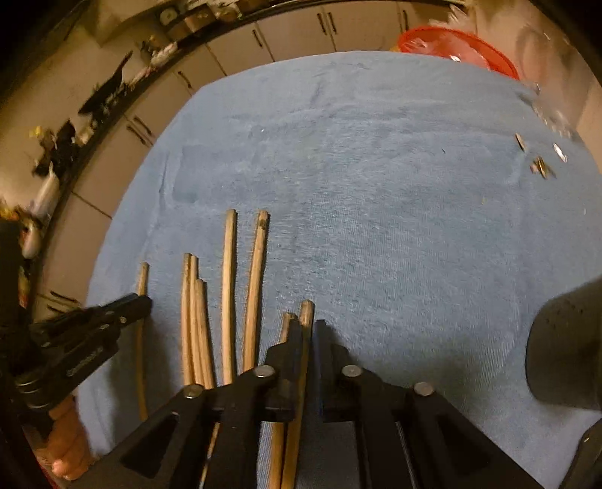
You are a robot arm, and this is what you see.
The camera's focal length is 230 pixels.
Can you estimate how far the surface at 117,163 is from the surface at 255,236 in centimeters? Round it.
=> 96cm
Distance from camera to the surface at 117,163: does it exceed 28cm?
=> Yep
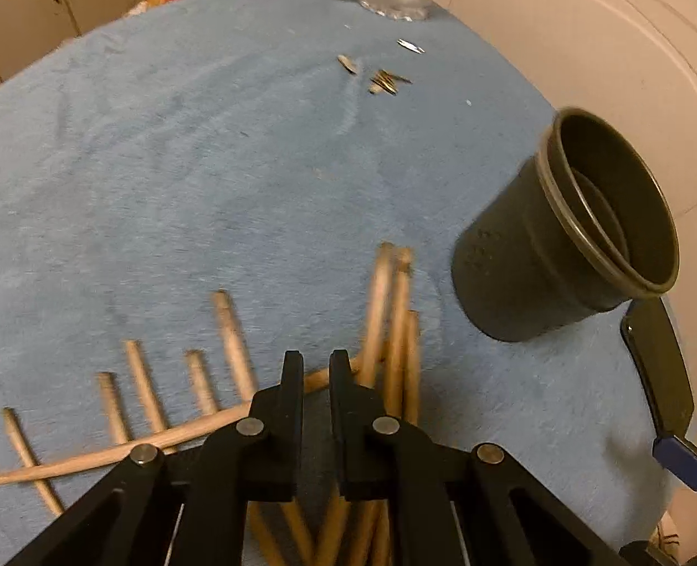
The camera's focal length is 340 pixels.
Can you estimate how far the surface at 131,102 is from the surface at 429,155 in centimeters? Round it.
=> 23cm
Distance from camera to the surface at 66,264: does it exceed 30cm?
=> Nope
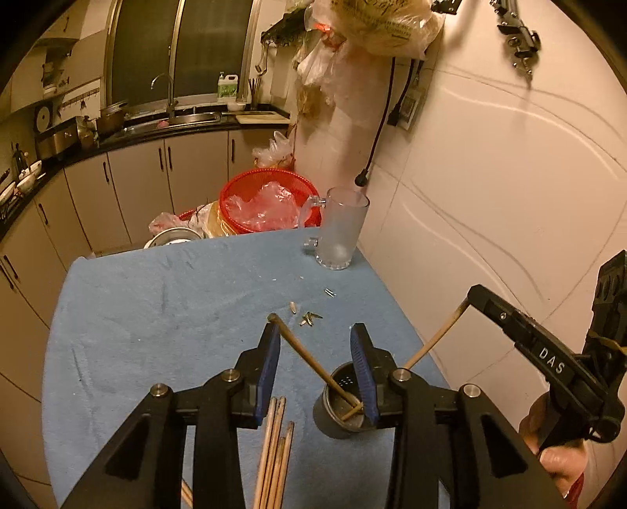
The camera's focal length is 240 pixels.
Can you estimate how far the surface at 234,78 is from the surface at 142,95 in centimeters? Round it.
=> 73cm
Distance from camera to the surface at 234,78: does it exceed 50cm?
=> Yep
